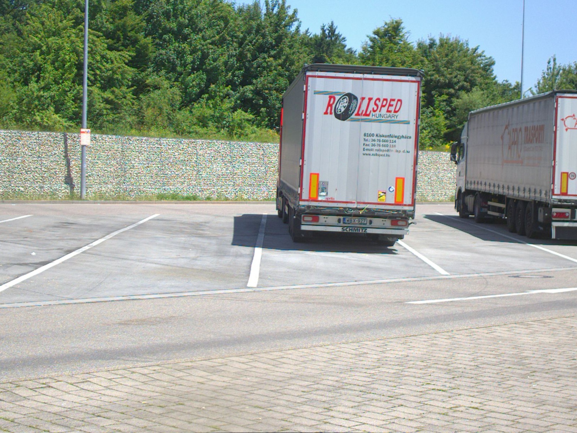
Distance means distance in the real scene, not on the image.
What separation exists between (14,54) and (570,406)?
45.3 meters

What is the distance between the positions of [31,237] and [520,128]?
56.5 ft

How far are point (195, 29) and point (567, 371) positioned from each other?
160 feet

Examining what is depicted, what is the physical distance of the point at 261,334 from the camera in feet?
40.7

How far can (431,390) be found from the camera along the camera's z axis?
8.65 m

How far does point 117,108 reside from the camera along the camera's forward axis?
52.3 meters

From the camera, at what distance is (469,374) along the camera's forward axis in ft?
30.8

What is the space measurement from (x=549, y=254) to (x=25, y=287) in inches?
584

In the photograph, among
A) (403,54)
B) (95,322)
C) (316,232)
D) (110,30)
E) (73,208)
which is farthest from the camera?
(403,54)

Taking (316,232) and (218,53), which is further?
(218,53)

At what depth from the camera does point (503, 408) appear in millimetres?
8142

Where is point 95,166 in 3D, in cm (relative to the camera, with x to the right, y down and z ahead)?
(-750, -193, 4784)

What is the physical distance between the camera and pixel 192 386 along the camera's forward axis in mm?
8571

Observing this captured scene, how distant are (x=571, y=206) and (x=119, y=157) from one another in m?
22.6

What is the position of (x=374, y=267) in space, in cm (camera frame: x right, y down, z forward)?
(164, 96, 2343)

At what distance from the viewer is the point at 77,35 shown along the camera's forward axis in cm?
5137

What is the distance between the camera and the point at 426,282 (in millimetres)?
20422

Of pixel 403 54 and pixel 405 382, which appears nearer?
pixel 405 382

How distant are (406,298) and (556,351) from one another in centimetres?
653

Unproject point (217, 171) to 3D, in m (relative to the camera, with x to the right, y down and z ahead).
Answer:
(-3.05, -1.91, 53.46)

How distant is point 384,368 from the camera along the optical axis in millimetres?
9556

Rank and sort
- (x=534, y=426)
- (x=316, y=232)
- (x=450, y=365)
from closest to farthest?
(x=534, y=426)
(x=450, y=365)
(x=316, y=232)

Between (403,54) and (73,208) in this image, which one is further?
(403,54)
